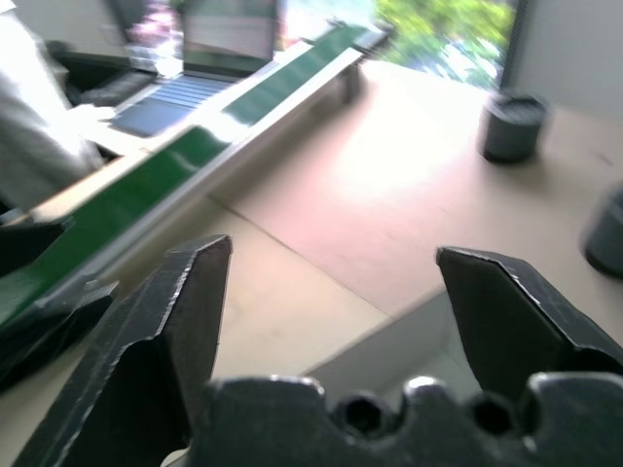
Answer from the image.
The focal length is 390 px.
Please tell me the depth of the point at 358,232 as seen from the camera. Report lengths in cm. 39.2
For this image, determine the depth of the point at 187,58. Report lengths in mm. 874
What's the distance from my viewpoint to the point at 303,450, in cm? 4.5
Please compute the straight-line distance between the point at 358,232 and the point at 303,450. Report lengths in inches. 13.9
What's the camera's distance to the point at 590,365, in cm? 6.1
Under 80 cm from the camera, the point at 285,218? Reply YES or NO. YES
